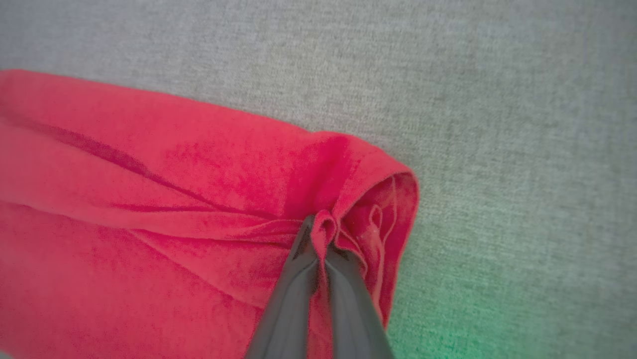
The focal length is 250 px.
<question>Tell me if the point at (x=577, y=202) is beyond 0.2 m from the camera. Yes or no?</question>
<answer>no</answer>
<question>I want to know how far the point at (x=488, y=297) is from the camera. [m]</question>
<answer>0.087 m</answer>
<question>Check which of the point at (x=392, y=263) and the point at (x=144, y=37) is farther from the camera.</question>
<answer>the point at (x=144, y=37)</answer>
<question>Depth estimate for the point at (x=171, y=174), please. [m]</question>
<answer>0.116 m</answer>
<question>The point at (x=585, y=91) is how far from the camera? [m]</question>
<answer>0.087 m</answer>
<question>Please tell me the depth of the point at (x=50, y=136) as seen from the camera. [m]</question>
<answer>0.132 m</answer>
